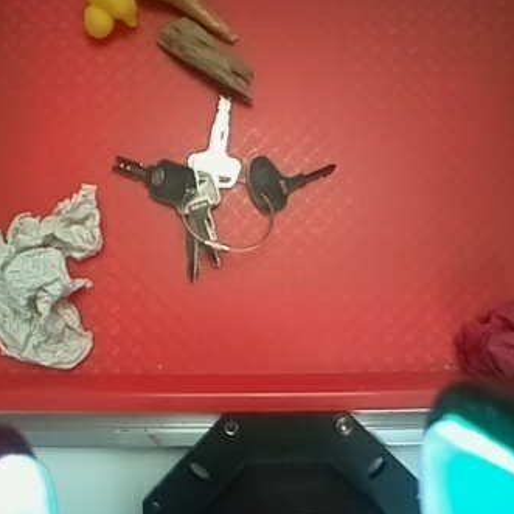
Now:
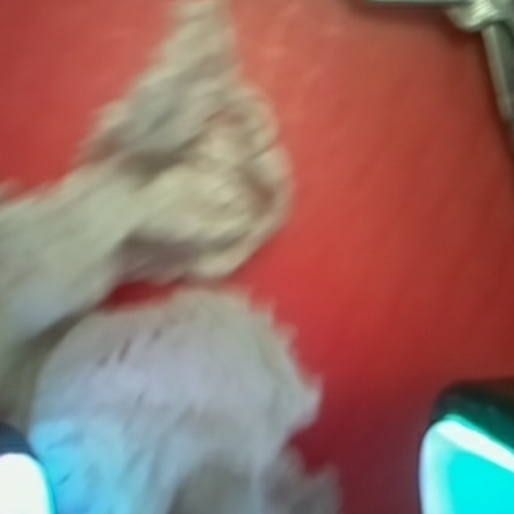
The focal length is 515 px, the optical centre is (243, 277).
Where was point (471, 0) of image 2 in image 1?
[183, 206]
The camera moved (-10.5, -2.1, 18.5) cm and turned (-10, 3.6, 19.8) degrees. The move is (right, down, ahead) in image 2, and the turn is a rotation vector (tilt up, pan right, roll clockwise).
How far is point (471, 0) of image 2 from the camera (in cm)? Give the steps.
Match in image 1: (183, 206)
Lens distortion: too large to triangulate
Depth ≈ 8.3 cm
